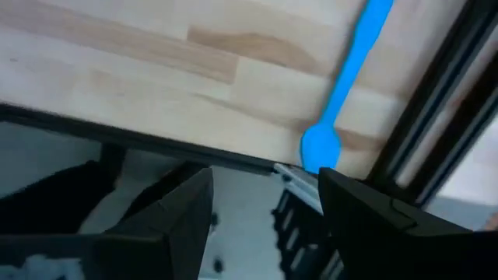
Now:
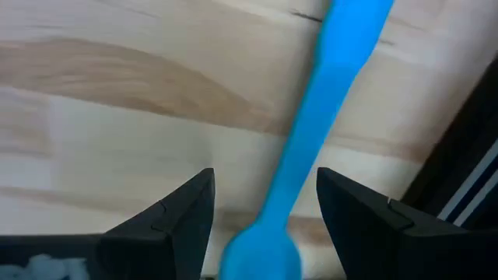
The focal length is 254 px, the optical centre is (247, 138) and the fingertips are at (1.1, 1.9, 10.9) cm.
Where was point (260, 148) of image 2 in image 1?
[321, 85]
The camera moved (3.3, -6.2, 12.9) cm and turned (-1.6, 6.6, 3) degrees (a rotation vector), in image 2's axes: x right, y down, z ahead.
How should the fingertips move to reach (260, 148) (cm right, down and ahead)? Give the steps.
In image 1: (321, 85)
Lens distortion: small
Corrected for the turn = (321, 85) rotated by (1.6, -6.6, -3) degrees = (288, 76)
Shift in y = 76 - 148 = -72 px
Pixels from centre = 76 - 138 = -62 px
Depth = (focal length * move down - pixels from centre * move ahead) / shift = (254 * (-6.2) - (-62) * 12.9) / (-72) = (-1574.8 - (-799.8)) / (-72) = -775 / (-72) = 10.8 cm
Right of the camera = (x - centre x) * depth / focal length = (260 - 247) * 10.8 / 254 = 0.6 cm
Down from the camera = (y - centre y) * depth / focal length = (148 - 138) * 10.8 / 254 = 0.4 cm
Offset = (right, down, depth) - fingertips = (0.6, 0.4, 10.8) - (1.1, 1.9, 10.9) = (-0.5, -1.5, -0.1) cm
Between the fingers? maybe
